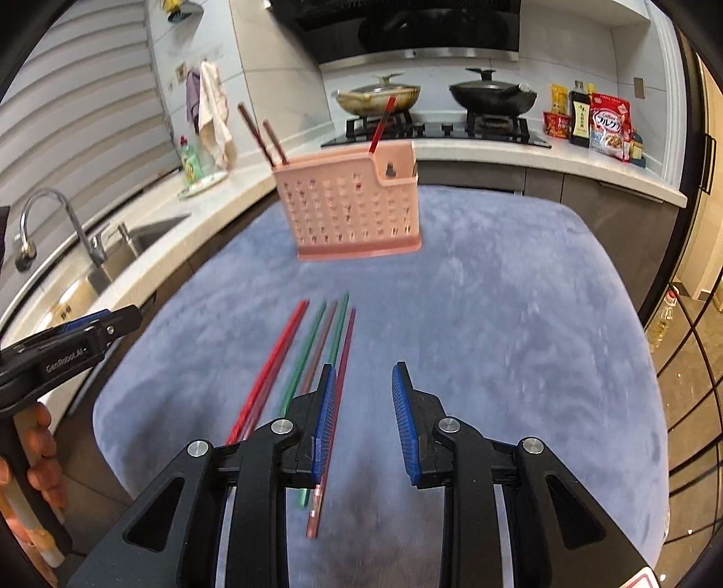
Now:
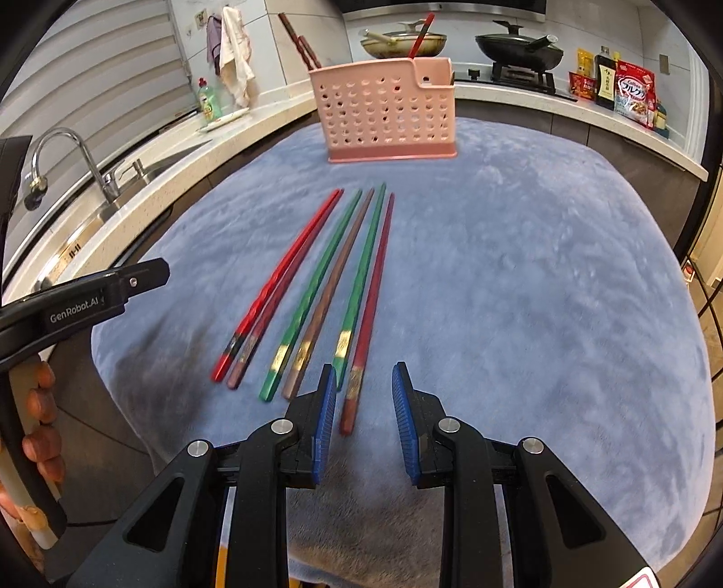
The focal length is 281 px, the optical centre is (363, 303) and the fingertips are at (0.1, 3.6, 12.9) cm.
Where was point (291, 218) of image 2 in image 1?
[263, 332]
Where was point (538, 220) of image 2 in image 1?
[493, 330]
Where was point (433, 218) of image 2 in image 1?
[391, 337]
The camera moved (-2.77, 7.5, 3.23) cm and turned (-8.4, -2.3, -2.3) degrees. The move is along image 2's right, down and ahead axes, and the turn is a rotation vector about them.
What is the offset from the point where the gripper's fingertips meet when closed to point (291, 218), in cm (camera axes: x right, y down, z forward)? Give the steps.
In image 1: (263, 332)
Lens distortion: too large to triangulate
Estimated depth ~ 28.4 cm
Right of the camera ~ -7.7 cm
Down from the camera ~ -9.2 cm
Offset = (right, down, depth) - fingertips = (-7.7, -9.2, 28.4) - (0.1, 3.6, 12.9) = (-7.8, -12.8, 15.5) cm
Between the fingers? no
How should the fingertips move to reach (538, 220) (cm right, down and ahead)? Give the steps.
In image 1: (493, 330)
Lens distortion: too large to triangulate
Estimated depth ~ 22.8 cm
Right of the camera ~ 17.2 cm
Down from the camera ~ -8.1 cm
Offset = (right, down, depth) - fingertips = (17.2, -8.1, 22.8) - (0.1, 3.6, 12.9) = (17.1, -11.7, 9.9) cm
Between the fingers? no
